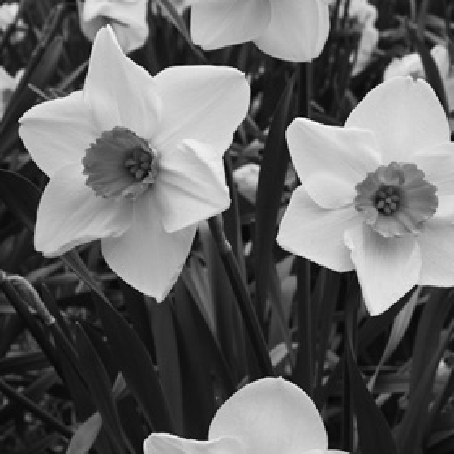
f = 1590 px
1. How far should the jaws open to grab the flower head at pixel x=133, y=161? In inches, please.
3.2 inches
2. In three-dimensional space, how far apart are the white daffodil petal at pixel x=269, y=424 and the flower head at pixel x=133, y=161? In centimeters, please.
10.8 centimeters
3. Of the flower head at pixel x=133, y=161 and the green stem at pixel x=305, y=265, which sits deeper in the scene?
the green stem
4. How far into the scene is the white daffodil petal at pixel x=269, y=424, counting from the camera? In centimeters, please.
56.7 centimeters
